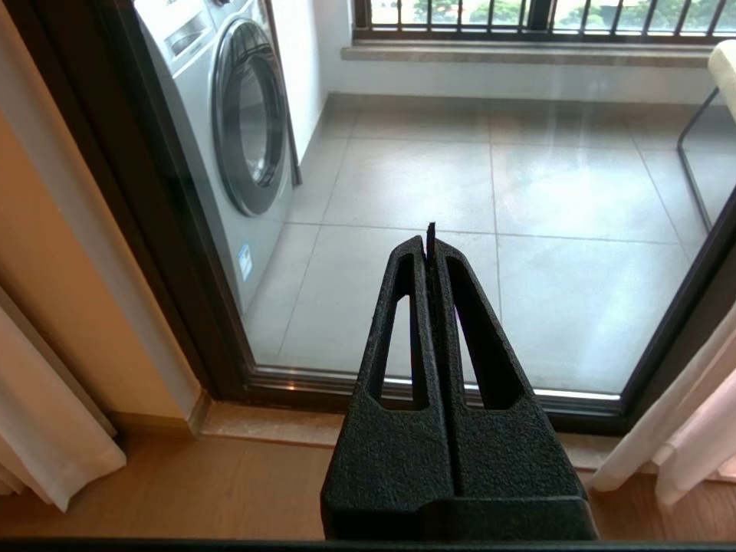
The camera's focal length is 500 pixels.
Q: Who's closer to the camera, the spot at (41,101) or the spot at (65,308)?
A: spot at (41,101)
Q: Who's closer to the camera, the spot at (173,84) or the spot at (67,362)?
A: spot at (173,84)
Q: Who's closer to the camera, the spot at (60,353) or the spot at (97,257)?
A: spot at (97,257)
Q: Find the distance between the spot at (686,509) and the camera. [millimetres] Leave out the unit.
A: 1012
Q: How much is the distance from the spot at (41,101) to the spot at (97,257), in millimetres? Leave out the unit.
A: 249
